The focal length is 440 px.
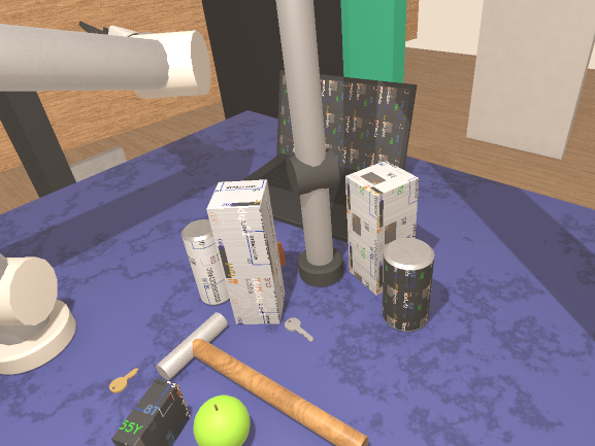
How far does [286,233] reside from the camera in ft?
2.781

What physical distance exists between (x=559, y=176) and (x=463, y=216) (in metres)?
2.122

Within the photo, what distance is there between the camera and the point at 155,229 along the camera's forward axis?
0.905m

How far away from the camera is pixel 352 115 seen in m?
0.954

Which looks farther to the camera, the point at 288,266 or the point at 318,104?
the point at 288,266

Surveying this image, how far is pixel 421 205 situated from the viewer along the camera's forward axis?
880mm

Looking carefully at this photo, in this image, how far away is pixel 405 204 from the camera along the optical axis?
24.45 inches

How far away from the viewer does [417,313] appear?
59.9 centimetres

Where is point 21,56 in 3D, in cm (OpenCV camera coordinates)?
(-29.7, -18.0, 48.6)

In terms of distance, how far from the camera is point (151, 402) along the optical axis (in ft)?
1.624

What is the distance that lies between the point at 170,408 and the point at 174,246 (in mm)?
391

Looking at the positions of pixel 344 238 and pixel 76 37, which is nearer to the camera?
pixel 76 37

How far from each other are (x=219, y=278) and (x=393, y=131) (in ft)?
1.576

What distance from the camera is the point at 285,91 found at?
1.035m

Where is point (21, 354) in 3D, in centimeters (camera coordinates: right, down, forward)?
(-37.8, 18.1, 61.7)

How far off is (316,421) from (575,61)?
2.681 meters

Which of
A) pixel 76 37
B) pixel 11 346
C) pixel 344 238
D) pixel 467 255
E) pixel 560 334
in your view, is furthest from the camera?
pixel 344 238
